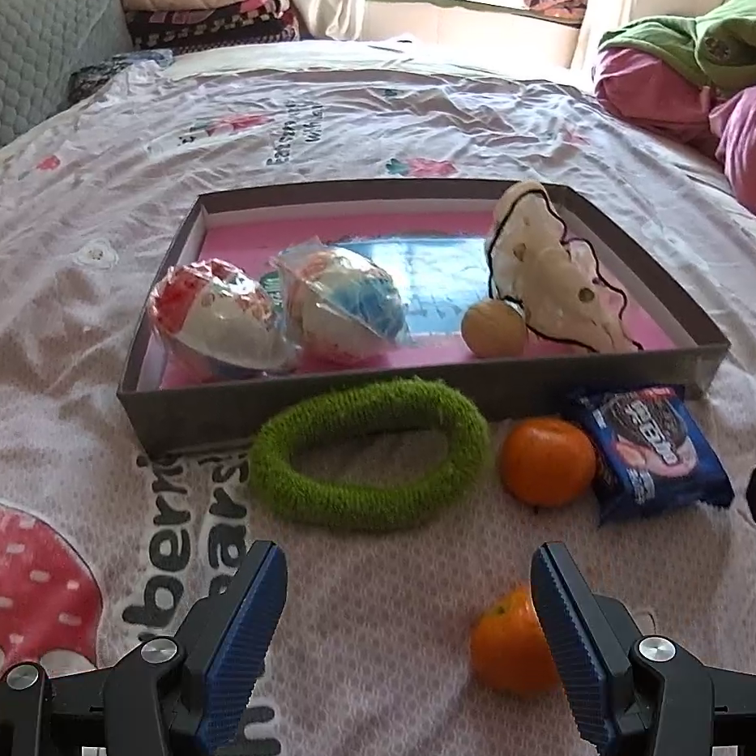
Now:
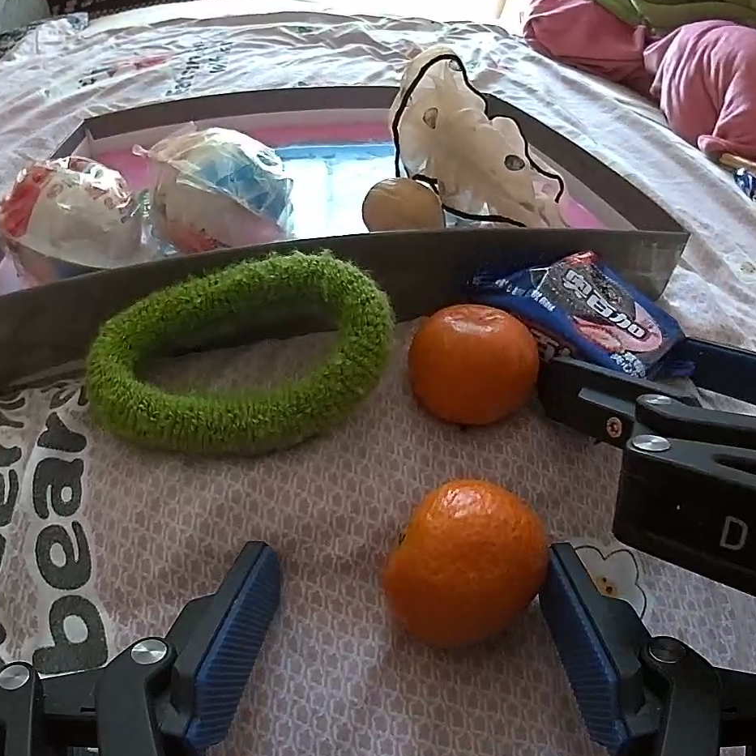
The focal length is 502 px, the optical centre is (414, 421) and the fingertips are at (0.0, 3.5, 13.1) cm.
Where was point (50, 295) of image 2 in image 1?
[214, 394]
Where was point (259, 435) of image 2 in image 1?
[390, 520]
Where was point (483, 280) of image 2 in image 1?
[557, 395]
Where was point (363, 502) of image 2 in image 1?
[460, 568]
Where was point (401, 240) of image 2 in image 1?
[497, 366]
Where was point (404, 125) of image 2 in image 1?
[497, 252]
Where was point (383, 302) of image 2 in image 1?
[483, 425]
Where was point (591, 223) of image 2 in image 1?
[648, 338]
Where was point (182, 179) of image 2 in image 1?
[321, 303]
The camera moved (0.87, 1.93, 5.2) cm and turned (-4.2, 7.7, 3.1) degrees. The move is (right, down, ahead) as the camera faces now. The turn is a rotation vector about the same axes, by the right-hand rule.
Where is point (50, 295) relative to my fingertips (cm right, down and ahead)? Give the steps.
Same point in image 1: (214, 394)
Lens distortion: too large to triangulate
Depth ≈ 12.1 cm
Right of the camera ≈ -11.2 cm
Down from the camera ≈ -3.9 cm
From the fingertips = (right, down, depth) - fingertips = (-11.2, -3.9, 12.1) - (0.0, 3.5, 13.1) = (-11.2, -7.4, -1.0) cm
Between the fingers? no
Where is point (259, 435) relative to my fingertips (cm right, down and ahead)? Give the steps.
Same point in image 1: (390, 520)
Lens distortion: too large to triangulate
Depth ≈ 12.3 cm
Right of the camera = (x - centre x) × depth / focal length = (259 - 414) × 12.3 / 502 = -3.8 cm
Down from the camera = (y - centre y) × depth / focal length = (435 - 421) × 12.3 / 502 = 0.3 cm
From the fingertips = (right, down, depth) - fingertips = (-3.8, 0.3, 12.3) - (0.0, 3.5, 13.1) = (-3.8, -3.2, -0.8) cm
Between the fingers? no
